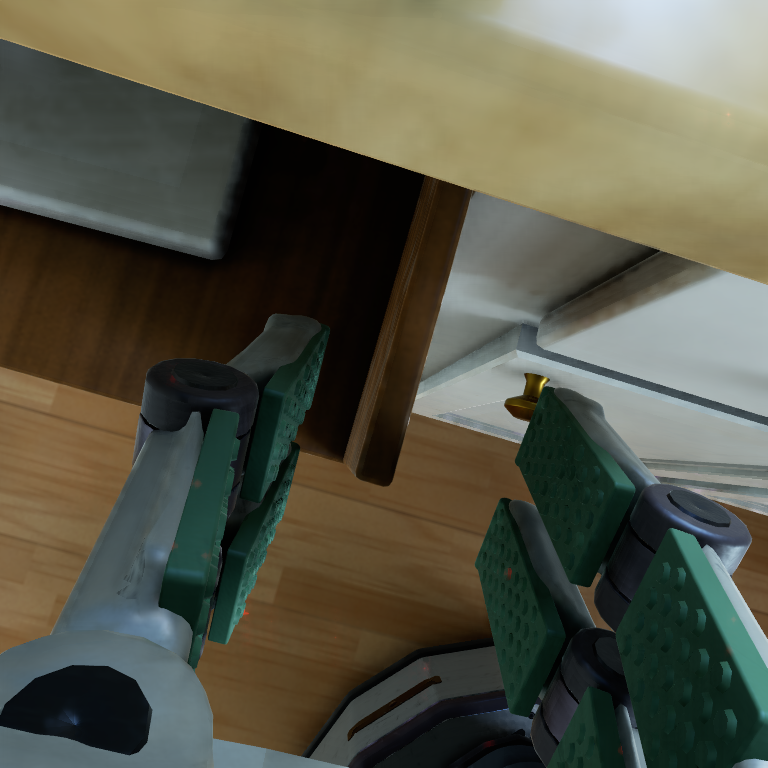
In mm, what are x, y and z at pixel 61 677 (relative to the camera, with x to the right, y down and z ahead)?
(-20, 18, 37)

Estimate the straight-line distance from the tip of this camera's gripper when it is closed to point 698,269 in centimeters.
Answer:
10.7

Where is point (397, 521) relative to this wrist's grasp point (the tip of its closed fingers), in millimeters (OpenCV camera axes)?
(17, 203, 851)

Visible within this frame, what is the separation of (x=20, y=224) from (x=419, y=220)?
163 mm

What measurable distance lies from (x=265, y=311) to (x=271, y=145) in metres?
0.071

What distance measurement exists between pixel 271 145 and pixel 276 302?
0.067 metres

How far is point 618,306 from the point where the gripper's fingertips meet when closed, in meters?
0.126

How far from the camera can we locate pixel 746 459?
506 millimetres

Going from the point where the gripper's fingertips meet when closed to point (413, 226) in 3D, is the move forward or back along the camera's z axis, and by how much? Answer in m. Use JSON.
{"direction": "forward", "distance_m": 0.098}

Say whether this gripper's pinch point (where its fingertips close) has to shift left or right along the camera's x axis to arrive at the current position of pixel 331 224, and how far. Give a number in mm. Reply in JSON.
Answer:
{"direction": "left", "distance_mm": 27}

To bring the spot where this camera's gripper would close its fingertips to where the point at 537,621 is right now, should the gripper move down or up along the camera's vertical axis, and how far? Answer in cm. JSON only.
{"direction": "down", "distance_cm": 2.1}

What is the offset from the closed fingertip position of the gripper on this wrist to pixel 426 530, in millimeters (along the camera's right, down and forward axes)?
(65, 218, 854)

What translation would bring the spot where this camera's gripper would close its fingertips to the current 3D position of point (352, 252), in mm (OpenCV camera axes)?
(-18, -77, 125)

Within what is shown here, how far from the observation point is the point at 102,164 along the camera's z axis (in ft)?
0.736

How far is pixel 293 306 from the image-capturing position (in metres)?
0.247

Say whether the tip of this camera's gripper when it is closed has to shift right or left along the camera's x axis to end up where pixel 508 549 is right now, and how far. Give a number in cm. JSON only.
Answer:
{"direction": "right", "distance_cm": 2.2}

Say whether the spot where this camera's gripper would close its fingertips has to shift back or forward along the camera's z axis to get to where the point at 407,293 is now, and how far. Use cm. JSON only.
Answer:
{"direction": "forward", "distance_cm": 3.1}

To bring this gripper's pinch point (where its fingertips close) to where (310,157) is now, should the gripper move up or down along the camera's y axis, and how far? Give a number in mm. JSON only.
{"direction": "up", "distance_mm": 118}

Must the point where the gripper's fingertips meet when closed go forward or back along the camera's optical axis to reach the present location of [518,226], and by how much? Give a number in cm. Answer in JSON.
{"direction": "forward", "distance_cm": 8.4}

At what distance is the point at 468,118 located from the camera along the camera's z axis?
0.286ft
